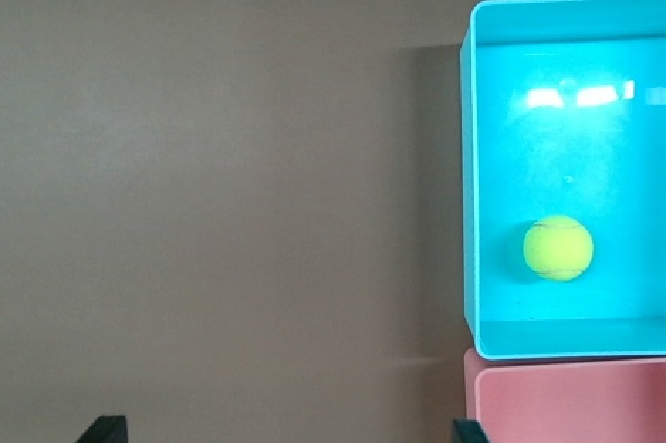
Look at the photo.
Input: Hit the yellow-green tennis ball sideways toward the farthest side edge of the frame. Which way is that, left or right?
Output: left
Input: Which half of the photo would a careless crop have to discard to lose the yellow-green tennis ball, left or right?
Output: right
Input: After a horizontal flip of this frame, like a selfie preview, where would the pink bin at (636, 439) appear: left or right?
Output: left
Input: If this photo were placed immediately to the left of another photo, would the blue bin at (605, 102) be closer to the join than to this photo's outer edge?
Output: yes
